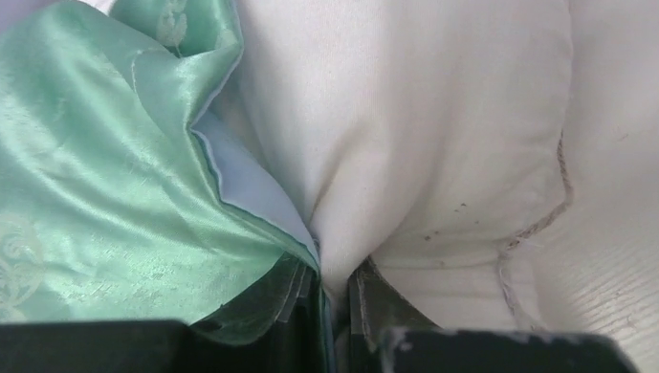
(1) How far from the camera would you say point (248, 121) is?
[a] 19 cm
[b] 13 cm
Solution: [b] 13 cm
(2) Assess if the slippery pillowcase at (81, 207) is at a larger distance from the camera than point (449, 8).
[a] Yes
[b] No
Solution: [a] Yes
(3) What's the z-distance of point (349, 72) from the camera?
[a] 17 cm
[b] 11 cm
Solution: [b] 11 cm
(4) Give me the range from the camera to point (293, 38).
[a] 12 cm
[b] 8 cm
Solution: [a] 12 cm
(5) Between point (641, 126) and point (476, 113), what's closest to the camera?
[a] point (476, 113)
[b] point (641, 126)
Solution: [a] point (476, 113)
